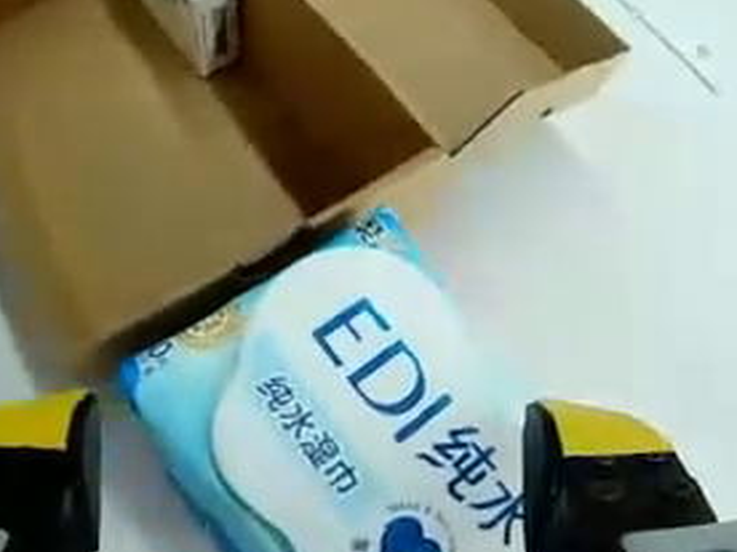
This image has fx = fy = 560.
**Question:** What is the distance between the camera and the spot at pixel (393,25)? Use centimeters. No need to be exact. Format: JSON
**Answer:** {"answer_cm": 29}

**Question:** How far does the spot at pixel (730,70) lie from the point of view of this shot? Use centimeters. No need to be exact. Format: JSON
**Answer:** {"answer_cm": 42}

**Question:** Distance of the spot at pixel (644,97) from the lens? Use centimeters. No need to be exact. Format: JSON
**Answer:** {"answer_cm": 38}

